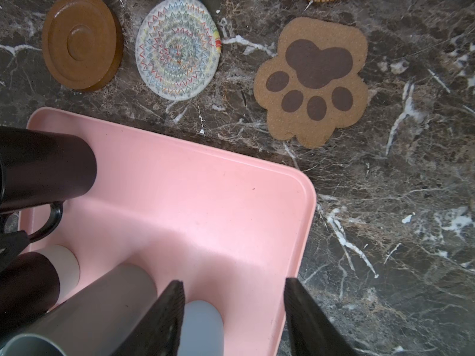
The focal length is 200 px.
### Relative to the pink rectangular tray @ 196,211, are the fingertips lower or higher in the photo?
In the photo, the fingertips appear lower than the pink rectangular tray @ 196,211.

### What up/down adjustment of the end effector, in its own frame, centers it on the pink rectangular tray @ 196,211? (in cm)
The TCP, moving up or down in the gripper frame to center on the pink rectangular tray @ 196,211, needs to go 6.0 centimeters down.

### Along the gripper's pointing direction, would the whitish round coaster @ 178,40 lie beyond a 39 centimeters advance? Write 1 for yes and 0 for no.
0

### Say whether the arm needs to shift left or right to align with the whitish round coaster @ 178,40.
Relative to the gripper, the whitish round coaster @ 178,40 is on the left.

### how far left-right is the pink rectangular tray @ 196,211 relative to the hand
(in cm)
The left/right gap between the gripper fingers and the pink rectangular tray @ 196,211 measures 4.9 centimeters to the left.

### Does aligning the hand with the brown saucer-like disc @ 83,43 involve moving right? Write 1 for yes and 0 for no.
0

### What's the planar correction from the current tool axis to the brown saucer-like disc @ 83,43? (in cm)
In the end effector's frame, pointing the fingers straight at the brown saucer-like disc @ 83,43 calls for a shift of 19.3 centimeters to the left and 11.6 centimeters up.

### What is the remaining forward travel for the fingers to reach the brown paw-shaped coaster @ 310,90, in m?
The forward distance from the fingertips along the gripper's pointing direction to the brown paw-shaped coaster @ 310,90 is 0.166 meters.

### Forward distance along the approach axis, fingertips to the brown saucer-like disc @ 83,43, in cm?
The forward distance from the fingertips along the gripper's pointing direction to the brown saucer-like disc @ 83,43 is 23.1 centimeters.

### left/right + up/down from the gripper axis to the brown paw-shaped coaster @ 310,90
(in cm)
The alignment correction needed for the brown paw-shaped coaster @ 310,90 in the gripper's own frame is 8.0 centimeters to the right and 6.9 centimeters up.

